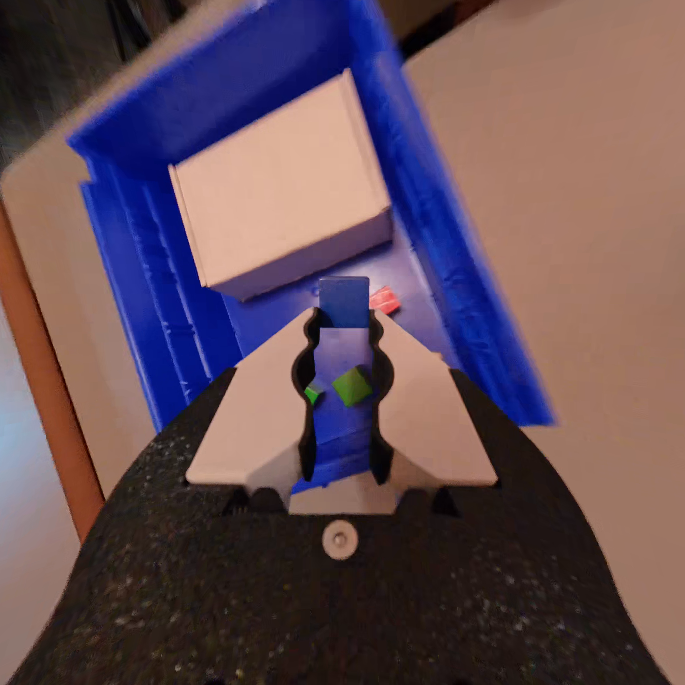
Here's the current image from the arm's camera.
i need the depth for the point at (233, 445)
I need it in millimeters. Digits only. 70
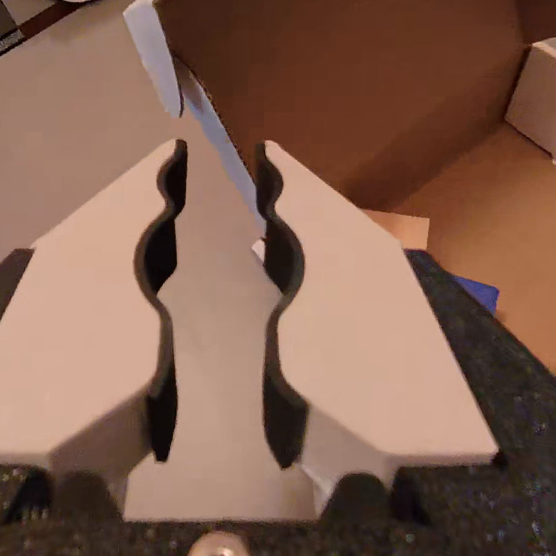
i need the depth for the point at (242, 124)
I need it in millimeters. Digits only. 178
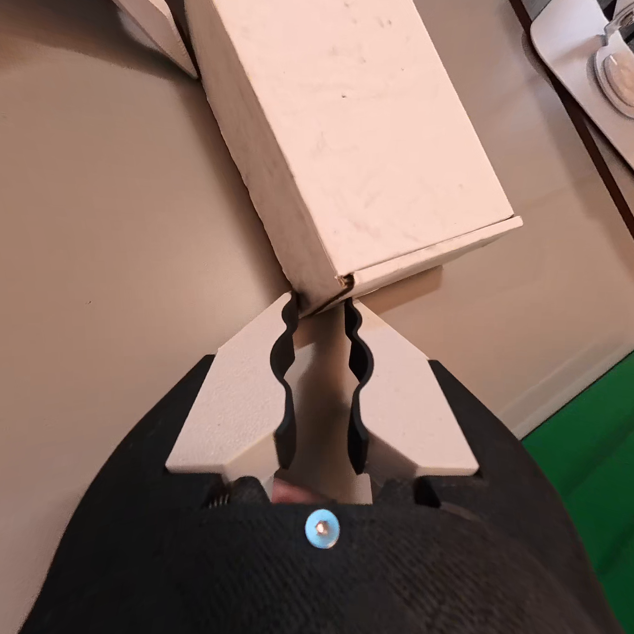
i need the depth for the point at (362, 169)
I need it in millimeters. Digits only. 120
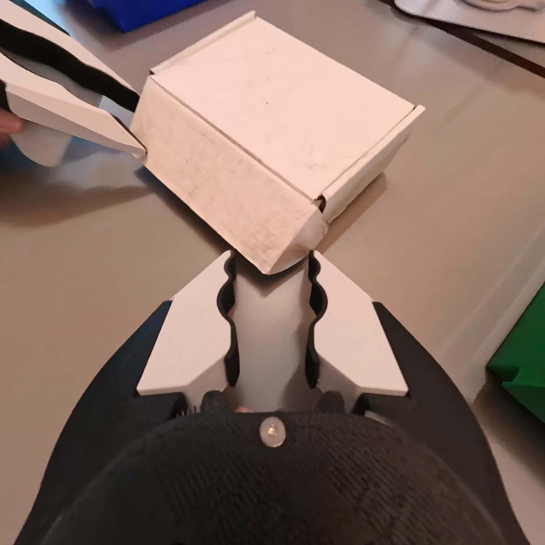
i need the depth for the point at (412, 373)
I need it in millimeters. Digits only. 65
